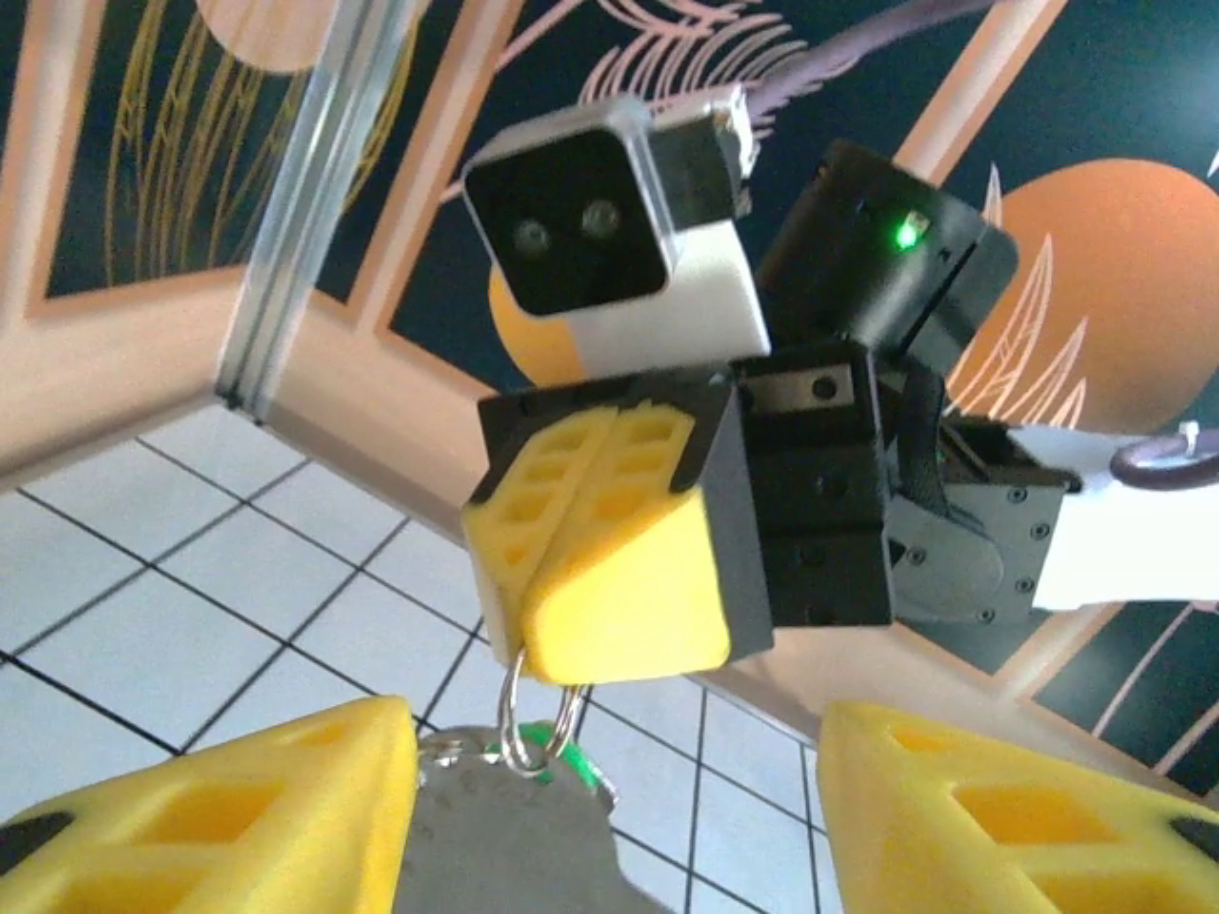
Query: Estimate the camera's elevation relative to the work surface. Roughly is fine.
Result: Around 38 cm
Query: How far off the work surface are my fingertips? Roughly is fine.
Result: Around 31 cm
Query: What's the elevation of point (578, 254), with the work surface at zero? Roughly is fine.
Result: Around 34 cm
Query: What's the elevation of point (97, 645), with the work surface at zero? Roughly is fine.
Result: Around 0 cm
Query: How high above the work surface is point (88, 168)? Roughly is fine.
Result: Around 20 cm
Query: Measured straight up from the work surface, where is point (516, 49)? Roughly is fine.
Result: Around 37 cm
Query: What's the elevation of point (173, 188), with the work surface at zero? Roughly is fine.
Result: Around 18 cm
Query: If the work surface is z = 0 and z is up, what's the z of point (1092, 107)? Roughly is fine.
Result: Around 54 cm
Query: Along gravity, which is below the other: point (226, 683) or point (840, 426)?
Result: Point (226, 683)
